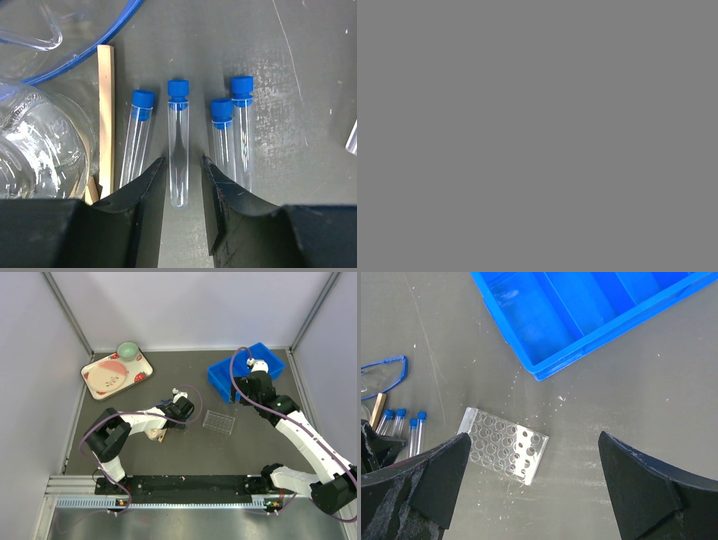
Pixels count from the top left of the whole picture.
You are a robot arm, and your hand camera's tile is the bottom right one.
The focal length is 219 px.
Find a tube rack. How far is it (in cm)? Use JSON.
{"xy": [503, 447], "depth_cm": 35.9}
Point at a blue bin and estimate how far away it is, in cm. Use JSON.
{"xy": [584, 311], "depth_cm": 35.9}
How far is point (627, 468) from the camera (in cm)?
10.3
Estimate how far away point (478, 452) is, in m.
0.362
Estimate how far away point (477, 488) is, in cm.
36.0
